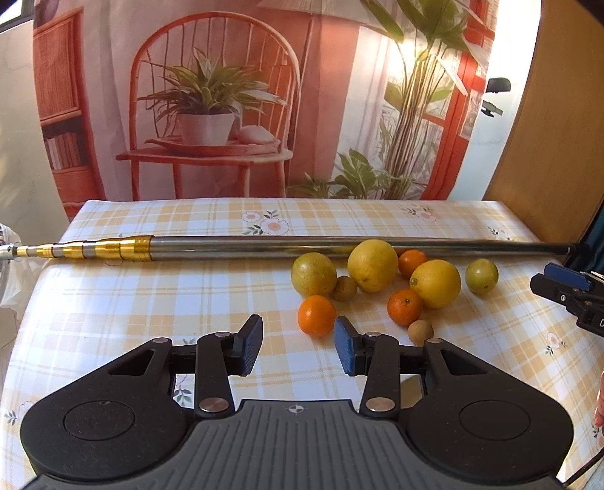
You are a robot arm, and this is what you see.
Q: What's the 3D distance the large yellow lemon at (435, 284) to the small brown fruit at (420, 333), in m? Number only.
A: 0.055
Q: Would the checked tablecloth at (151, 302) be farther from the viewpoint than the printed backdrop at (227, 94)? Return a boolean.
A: false
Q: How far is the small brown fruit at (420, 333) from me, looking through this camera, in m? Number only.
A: 0.250
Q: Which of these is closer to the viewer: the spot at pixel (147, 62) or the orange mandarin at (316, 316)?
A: orange mandarin at (316, 316)
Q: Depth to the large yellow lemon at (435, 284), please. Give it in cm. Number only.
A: 26.9
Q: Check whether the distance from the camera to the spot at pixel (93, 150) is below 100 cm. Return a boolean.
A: true
